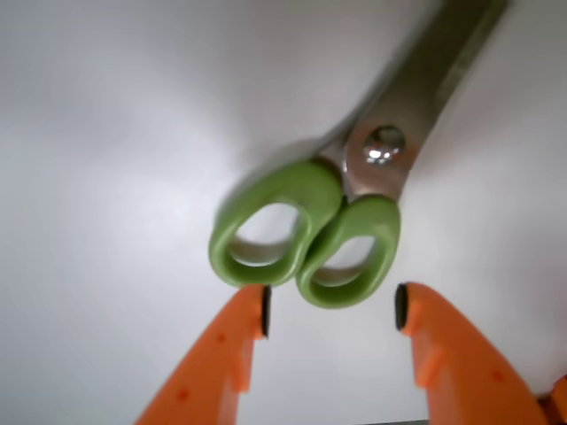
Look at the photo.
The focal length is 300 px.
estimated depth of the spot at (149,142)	0.07 m.
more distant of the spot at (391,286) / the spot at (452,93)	The spot at (391,286).
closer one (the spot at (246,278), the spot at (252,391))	The spot at (246,278).
